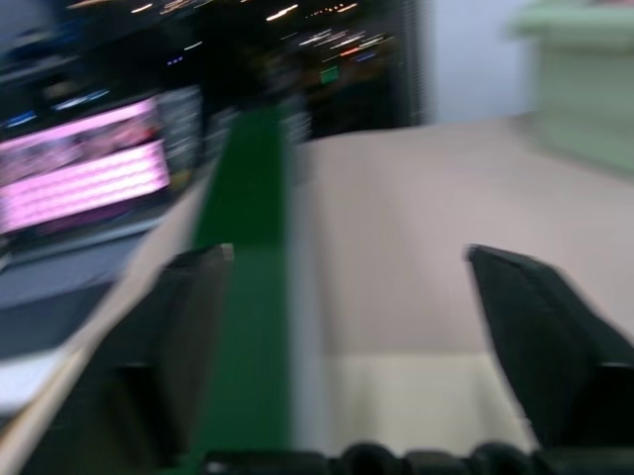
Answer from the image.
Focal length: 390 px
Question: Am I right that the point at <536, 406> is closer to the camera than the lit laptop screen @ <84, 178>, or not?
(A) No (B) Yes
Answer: B

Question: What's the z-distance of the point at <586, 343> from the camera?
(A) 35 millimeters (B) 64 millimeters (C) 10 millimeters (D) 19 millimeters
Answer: B

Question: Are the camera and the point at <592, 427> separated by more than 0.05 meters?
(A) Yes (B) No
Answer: A

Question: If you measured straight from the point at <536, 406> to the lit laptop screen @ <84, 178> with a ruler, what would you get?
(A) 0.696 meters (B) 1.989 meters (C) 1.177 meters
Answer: A

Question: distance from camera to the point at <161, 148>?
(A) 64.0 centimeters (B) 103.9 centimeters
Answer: A

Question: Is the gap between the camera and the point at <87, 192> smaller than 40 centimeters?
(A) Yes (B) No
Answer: B

